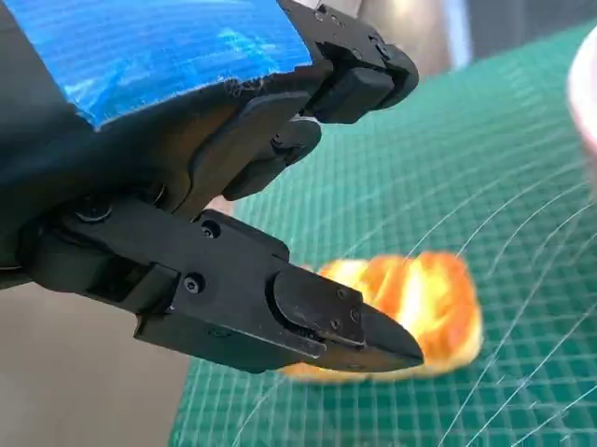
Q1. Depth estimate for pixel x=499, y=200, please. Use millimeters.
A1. Roughly 234mm.

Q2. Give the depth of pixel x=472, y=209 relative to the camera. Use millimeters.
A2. Somewhere near 239mm.

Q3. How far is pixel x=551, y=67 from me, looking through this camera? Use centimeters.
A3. 29.4cm, roughly.

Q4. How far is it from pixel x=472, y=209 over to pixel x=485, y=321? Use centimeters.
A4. Somewhere around 8.0cm.

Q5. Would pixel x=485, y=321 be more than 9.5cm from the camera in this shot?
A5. Yes.

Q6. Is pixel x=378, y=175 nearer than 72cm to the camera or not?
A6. Yes.

